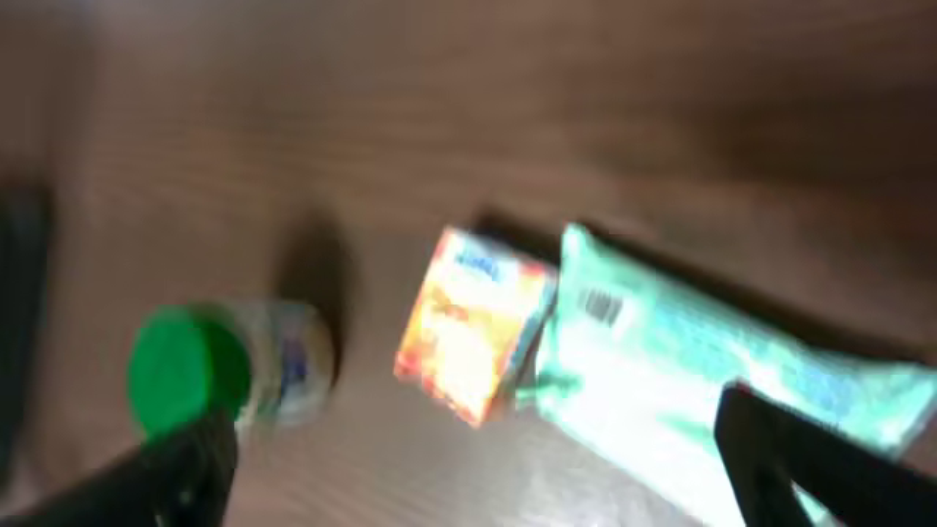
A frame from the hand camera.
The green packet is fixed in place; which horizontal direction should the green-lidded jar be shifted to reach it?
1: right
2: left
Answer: 1
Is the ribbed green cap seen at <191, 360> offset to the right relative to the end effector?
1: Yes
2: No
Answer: 2
